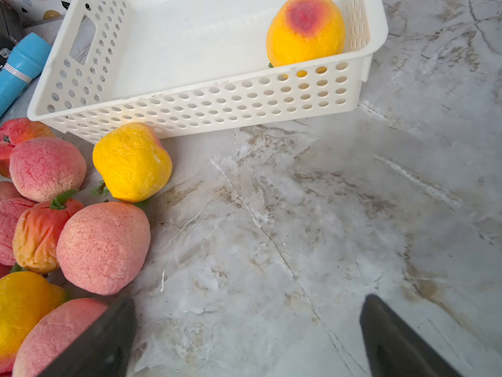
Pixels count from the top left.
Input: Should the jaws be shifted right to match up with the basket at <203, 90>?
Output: no
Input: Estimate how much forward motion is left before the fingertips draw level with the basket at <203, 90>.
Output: The approach-axis offset between the TCP and the basket at <203, 90> is 0.148 m.
